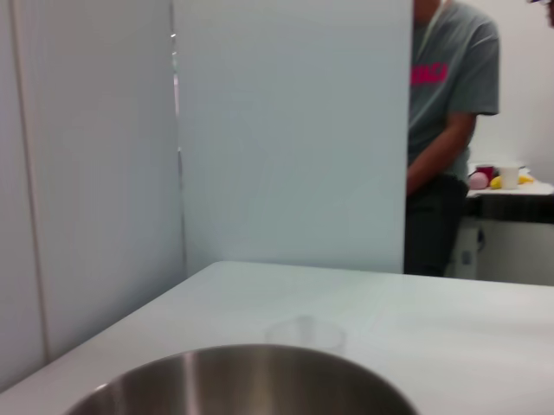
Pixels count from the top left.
Which is closest to the camera between the surface at x=22, y=138 and the grey shirt @ x=450, y=96? The surface at x=22, y=138 is the nearer one.
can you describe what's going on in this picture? a rounded metallic object sits at the bottom edge of the view, in front of a white surface with pale upright panels around it. behind the panels, a partly hidden person is standing near another table that has a few small colourful items on it.
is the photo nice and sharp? no, it's rather blurry
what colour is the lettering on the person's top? bright pink
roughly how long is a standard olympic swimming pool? an olympic swimming pool is 50 metres long.
What's the depth to the cup @ x=305, y=334? Measure in centimeters. Around 53 cm.
The grey shirt @ x=450, y=96 from the surface at x=305, y=284, distance? Measure in centimeters. About 77 cm apart.
